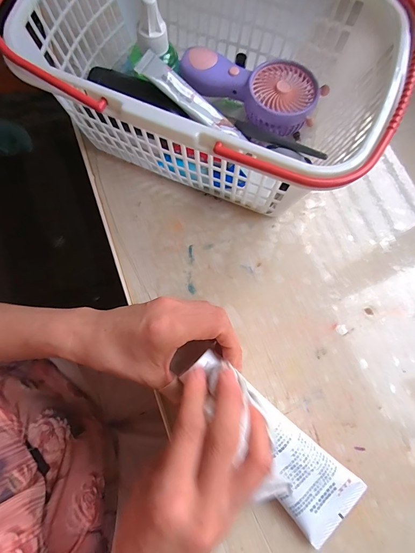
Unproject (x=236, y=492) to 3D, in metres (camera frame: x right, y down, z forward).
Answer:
(0.017, 0.130, 0.183)

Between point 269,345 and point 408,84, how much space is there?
8.82 inches

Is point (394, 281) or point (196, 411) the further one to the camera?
point (394, 281)

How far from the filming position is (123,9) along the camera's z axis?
294 mm

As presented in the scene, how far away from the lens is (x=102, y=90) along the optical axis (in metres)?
0.199

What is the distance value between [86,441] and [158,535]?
231mm

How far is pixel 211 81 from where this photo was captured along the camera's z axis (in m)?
0.289

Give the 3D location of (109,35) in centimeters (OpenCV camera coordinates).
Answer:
(-9.7, -24.1, 30.3)

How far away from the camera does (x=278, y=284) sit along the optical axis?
0.963 ft

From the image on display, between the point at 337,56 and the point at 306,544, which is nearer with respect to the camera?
the point at 306,544

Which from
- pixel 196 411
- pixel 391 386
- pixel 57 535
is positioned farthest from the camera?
pixel 57 535

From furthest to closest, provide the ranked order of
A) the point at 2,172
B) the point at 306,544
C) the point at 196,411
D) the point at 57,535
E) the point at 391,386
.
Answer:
1. the point at 2,172
2. the point at 57,535
3. the point at 391,386
4. the point at 306,544
5. the point at 196,411

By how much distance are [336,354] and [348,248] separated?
10.6 cm

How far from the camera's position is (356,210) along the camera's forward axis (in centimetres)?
31.3

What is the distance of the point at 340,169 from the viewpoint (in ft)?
0.635

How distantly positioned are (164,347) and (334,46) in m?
0.302

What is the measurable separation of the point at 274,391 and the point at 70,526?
260 mm

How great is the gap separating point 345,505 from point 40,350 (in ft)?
0.894

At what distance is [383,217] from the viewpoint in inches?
12.35

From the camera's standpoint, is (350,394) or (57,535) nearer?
(350,394)

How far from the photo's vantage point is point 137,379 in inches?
9.28

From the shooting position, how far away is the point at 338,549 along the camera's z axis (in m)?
0.241

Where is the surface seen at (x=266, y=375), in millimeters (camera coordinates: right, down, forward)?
(53, 89, 273)
